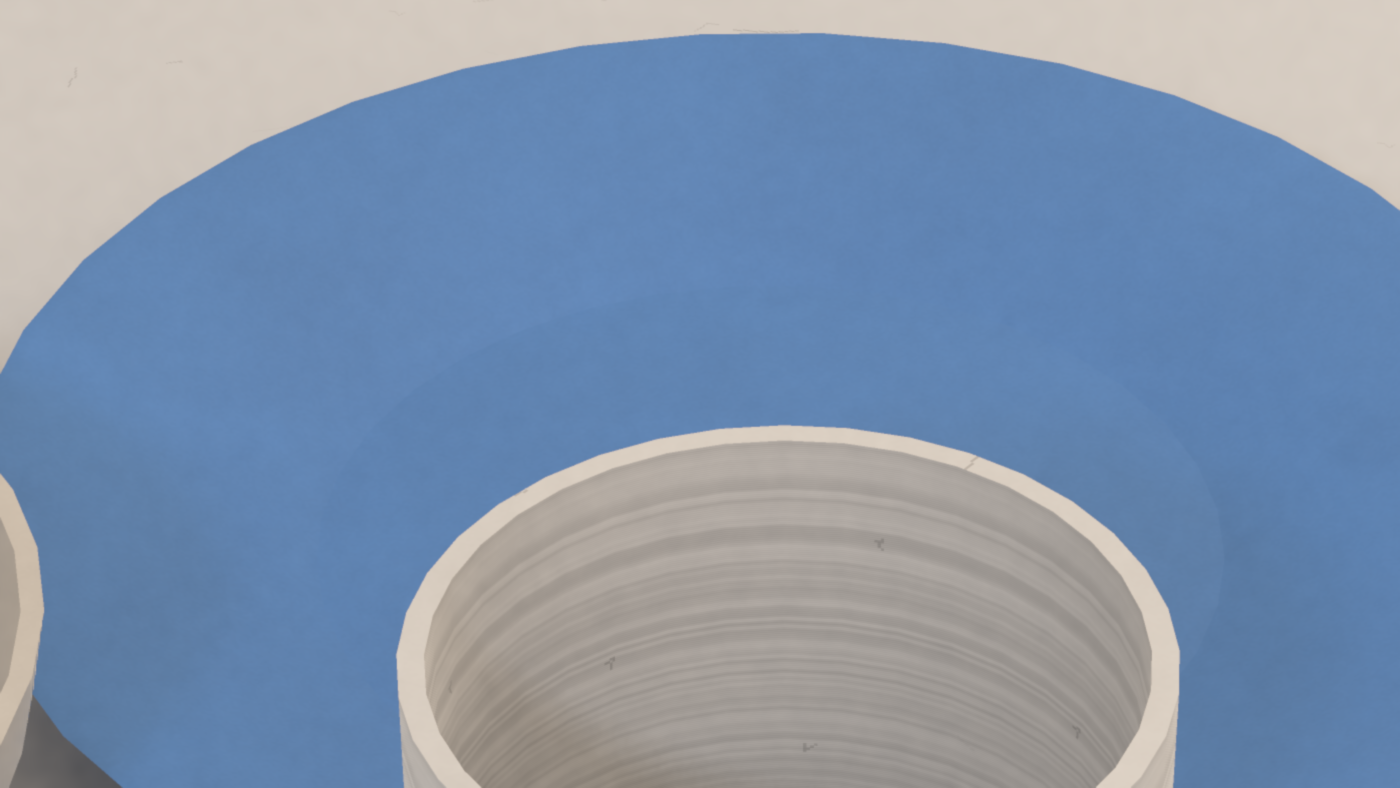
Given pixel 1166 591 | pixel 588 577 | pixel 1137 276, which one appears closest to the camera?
pixel 588 577

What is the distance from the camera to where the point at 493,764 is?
0.54m

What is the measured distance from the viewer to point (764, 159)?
77.4cm

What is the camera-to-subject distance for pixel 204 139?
805 millimetres

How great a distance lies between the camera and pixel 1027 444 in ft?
2.37

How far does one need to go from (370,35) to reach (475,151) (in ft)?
0.23

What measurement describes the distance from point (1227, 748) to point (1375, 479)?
6.7 centimetres

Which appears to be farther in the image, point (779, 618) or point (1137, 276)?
point (1137, 276)

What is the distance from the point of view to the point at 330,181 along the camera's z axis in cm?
76.0

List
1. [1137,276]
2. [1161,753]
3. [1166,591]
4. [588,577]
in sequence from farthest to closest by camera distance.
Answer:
1. [1137,276]
2. [1166,591]
3. [588,577]
4. [1161,753]

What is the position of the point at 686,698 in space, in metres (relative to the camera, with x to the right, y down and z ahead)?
(-0.002, 0.037, 0.559)

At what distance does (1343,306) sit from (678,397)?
0.11 m

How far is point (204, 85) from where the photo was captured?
2.690 feet

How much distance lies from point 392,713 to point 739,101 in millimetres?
156

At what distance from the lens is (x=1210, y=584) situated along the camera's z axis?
692mm

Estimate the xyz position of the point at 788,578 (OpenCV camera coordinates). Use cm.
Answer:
(1.1, 2.2, 55.1)

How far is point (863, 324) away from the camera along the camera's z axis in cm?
74.9

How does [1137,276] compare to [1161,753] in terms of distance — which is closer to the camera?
[1161,753]

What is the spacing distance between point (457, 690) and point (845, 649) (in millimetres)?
54

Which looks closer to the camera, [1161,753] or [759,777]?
[1161,753]

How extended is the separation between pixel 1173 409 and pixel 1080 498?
27 millimetres

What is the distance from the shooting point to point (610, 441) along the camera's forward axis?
0.72m

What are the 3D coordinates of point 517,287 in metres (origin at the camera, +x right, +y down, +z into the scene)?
(-0.030, -0.017, 0.754)
